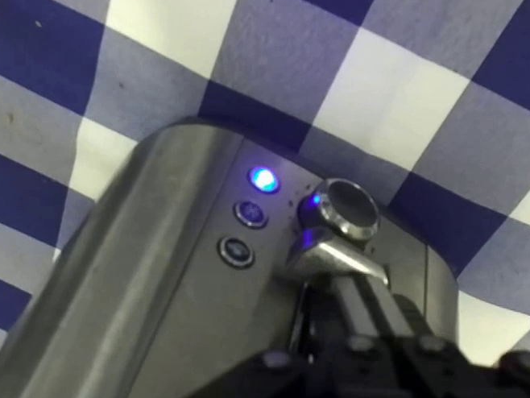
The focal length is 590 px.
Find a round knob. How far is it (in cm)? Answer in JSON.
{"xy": [339, 208], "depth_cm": 18.1}
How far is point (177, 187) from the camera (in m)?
0.18
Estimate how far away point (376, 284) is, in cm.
16.4
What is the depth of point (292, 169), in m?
0.20
